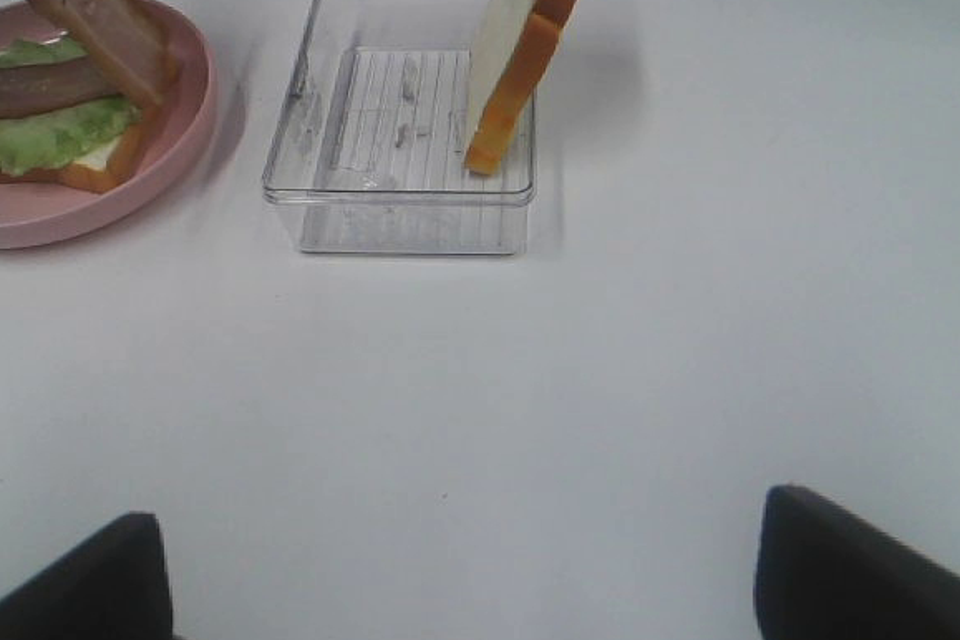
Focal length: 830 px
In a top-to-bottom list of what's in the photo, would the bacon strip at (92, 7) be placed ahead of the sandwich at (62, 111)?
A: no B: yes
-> B: yes
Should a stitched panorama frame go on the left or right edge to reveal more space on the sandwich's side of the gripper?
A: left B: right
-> A: left
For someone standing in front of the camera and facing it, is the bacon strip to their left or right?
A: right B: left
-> A: right
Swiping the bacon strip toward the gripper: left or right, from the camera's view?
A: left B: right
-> B: right
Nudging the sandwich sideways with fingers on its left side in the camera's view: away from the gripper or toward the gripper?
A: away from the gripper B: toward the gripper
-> B: toward the gripper
